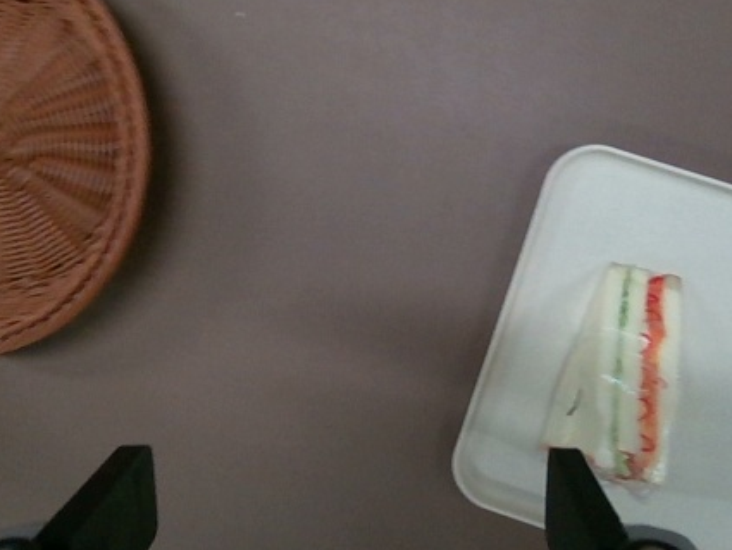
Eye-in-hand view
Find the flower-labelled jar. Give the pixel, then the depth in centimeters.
The camera can't see the flower-labelled jar from here.
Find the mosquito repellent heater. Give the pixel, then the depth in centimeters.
I can't spot any mosquito repellent heater.
